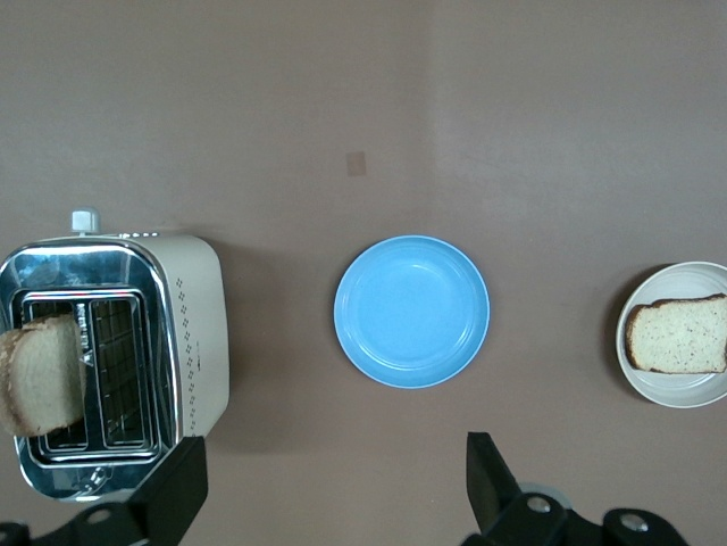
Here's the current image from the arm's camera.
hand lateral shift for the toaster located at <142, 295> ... 18.9 centimeters left
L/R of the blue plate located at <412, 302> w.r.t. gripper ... Right
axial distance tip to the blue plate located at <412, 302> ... 40.9 centimeters
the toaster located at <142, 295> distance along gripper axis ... 22.7 centimeters
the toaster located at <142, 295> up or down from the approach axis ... Up
